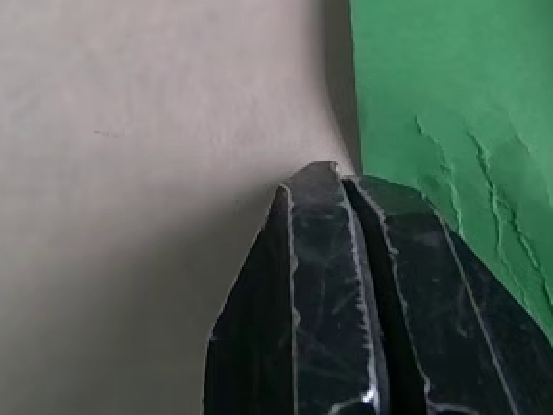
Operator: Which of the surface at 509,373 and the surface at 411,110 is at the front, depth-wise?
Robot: surface at 509,373
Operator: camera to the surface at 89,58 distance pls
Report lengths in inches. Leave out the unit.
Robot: 4.5
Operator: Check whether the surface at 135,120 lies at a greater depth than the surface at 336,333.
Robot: Yes
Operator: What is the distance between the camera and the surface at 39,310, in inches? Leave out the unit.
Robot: 4.0
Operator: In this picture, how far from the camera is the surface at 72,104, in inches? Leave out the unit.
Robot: 4.4
